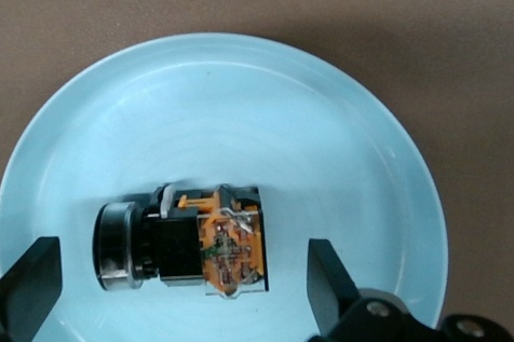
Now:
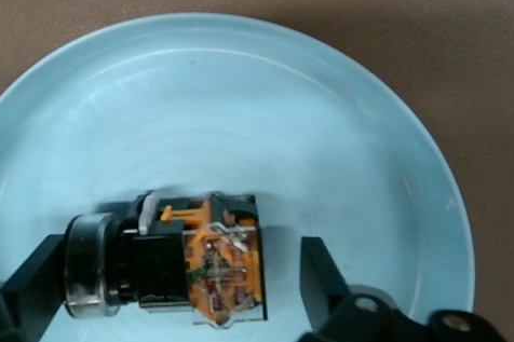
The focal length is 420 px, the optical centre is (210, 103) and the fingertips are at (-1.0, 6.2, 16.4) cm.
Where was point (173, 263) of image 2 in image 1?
[188, 243]
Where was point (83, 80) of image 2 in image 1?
[114, 89]
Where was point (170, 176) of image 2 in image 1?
[186, 171]
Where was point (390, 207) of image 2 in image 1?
[377, 198]
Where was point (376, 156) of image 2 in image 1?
[365, 155]
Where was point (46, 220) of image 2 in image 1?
[81, 208]
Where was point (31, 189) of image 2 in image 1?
[68, 182]
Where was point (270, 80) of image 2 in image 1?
[275, 89]
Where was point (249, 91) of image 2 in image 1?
[257, 98]
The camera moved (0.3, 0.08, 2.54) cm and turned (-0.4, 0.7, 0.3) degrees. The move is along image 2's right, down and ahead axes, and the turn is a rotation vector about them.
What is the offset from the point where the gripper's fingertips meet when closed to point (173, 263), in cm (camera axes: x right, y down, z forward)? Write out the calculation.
Match in image 1: (188, 243)
Lens distortion: small
With the camera's turn undone = (188, 243) rotated by (0.4, -0.7, -0.3) degrees = (184, 240)
Parallax in y = 240 − 263 = -23 px
Pixels from centre = 240 − 103 = 137 px
Depth = (focal length × move down − pixels from centre × move ahead) ÷ parallax = (420 × 0.08 − 137 × 2.54) ÷ (-23) = (33.6 − 347.98) ÷ (-23) = -314.38 ÷ (-23) = 13.7 cm
Right of the camera = (x − centre x) × depth ÷ focal length = (173 − 210) × 13.7 ÷ 420 = -1.2 cm
Down from the camera = (y − centre y) × depth ÷ focal length = (263 − 103) × 13.7 ÷ 420 = 5.2 cm
From the fingertips = (right, down, depth) − fingertips = (-1.2, 5.2, 13.7) − (-1.0, 6.2, 16.4) = (-0.2, -1.0, -2.7) cm
Would the fingertips close on that exact spot? maybe
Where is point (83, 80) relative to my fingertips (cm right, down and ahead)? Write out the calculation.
Match in image 1: (114, 89)
Lens distortion: small
With the camera's turn undone = (114, 89) rotated by (0.4, -0.7, -0.3) degrees = (108, 87)
Parallax in x = 108 − 83 = 25 px
Pixels from centre = 108 − 210 = -102 px
Depth = (focal length × move right − pixels from centre × move ahead) ÷ parallax = (420 × 0.3 − (-102) × 2.54) ÷ 25 = (126 − (-259.08)) ÷ 25 = 385.08 ÷ 25 = 15.4 cm
Right of the camera = (x − centre x) × depth ÷ focal length = (83 − 210) × 15.4 ÷ 420 = -4.7 cm
Down from the camera = (y − centre y) × depth ÷ focal length = (80 − 103) × 15.4 ÷ 420 = -0.8 cm
From the fingertips = (right, down, depth) − fingertips = (-4.7, -0.8, 15.4) − (-1.0, 6.2, 16.4) = (-3.7, -7.0, -1.0) cm
Would the fingertips close on that exact spot? no
